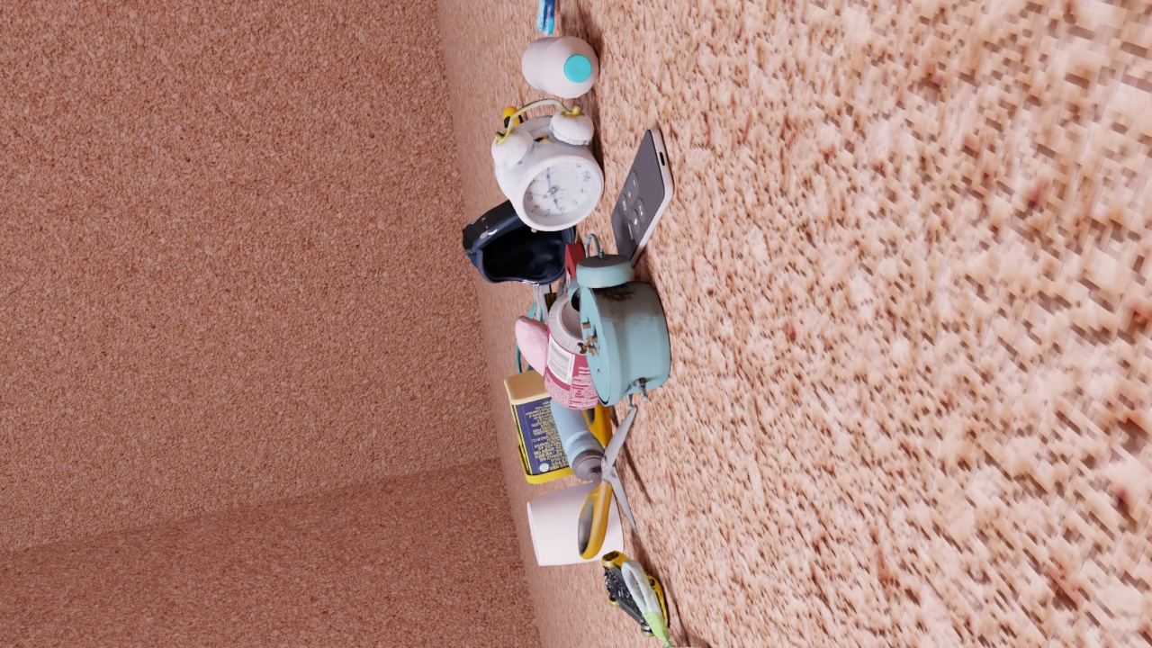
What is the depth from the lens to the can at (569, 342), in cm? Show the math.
Edge pixels: (558, 298), (583, 410)
True size parallel to the image plane ≈ 9.6 cm
Apparent size = √((583 − 558)² + (410 − 298)²) = 115 px
Focal length ≈ 830 px
Distance from the camera = focal length × true size / apparent size = 830 × 9.6 / 115 = 69.3 cm
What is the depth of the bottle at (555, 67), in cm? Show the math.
Edge pixels: (521, 67), (599, 67)
True size parallel to the image plane ≈ 6.0 cm
Apparent size = 599 − 521 = 78 px
Distance from the camera = focal length × true size / apparent size = 830 × 6.0 / 78 = 63.8 cm
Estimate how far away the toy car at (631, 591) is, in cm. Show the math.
Edge pixels: (604, 555), (668, 642)
True size parallel to the image plane ≈ 9.6 cm
Apparent size = √((668 − 604)² + (642 − 555)²) = 108 px
Distance from the camera = focal length × true size / apparent size = 830 × 9.6 / 108 = 73.8 cm
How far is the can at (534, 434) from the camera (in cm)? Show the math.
Edge pixels: (518, 373), (550, 480)
True size parallel to the image plane ≈ 14.0 cm
Apparent size = √((550 − 518)² + (480 − 373)²) = 112 px
Distance from the camera = focal length × true size / apparent size = 830 × 14.0 / 112 = 103.8 cm
